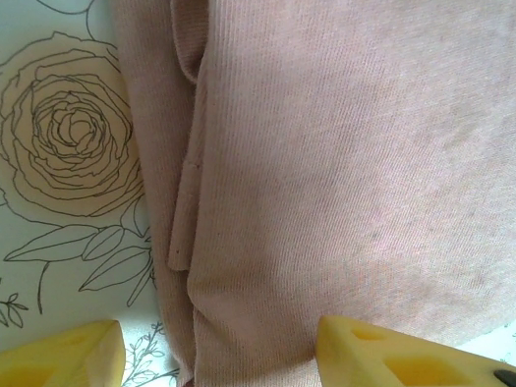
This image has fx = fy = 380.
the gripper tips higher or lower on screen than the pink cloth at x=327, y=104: Lower
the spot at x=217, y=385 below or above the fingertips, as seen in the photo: Below
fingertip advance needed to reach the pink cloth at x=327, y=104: 1.3 cm
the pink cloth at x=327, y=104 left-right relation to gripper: Right
